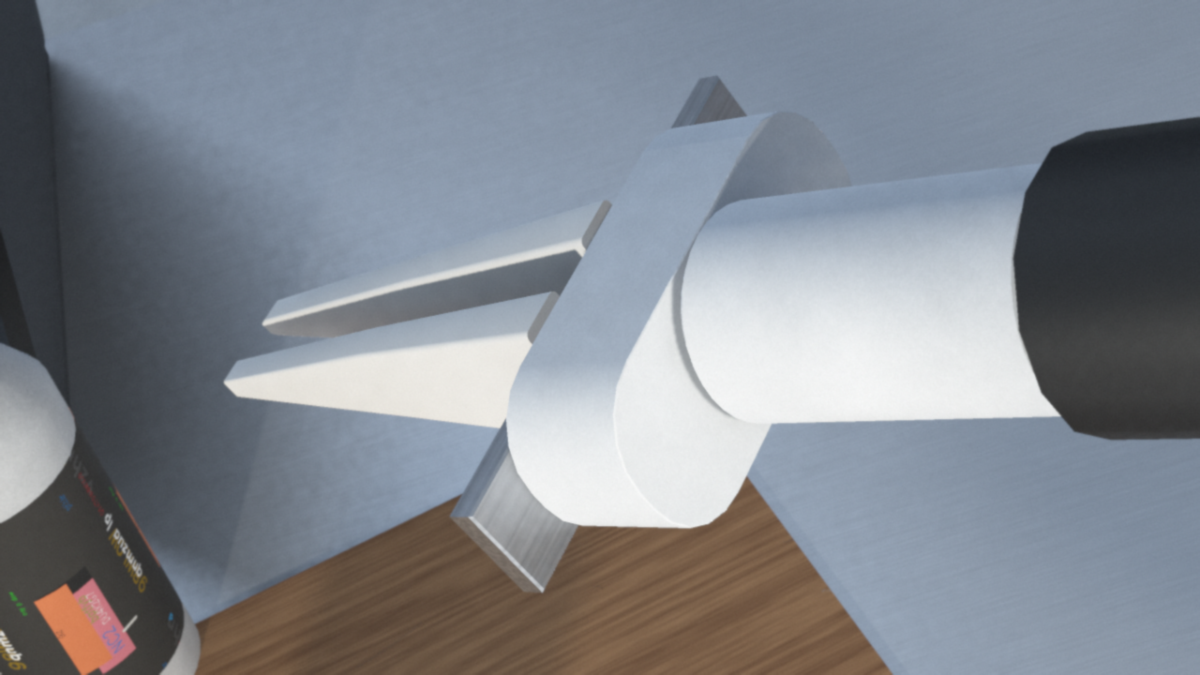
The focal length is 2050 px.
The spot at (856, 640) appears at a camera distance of 0.640 metres.
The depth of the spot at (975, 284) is 0.322 metres.
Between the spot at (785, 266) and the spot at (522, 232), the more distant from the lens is the spot at (522, 232).
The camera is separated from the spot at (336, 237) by 0.871 metres.
